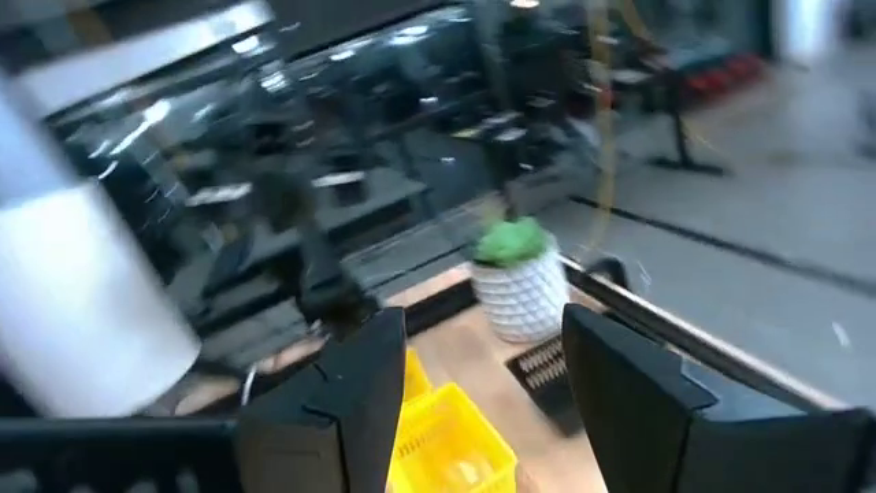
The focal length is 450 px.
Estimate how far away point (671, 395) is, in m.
0.064
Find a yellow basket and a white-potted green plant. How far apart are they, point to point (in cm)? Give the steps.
Yellow basket: pixel (455, 458), depth ≈ 50.4 cm
White-potted green plant: pixel (522, 288), depth ≈ 61.9 cm
Difference across the image ≈ 20.7 cm
Depth difference = 61.9 − 50.4 = 11.5 cm
Straight-line distance = √(difference across the image² + depth difference²) = √(20.7² + 11.5²) = 23.7 cm
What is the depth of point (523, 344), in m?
0.657
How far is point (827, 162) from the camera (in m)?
2.697
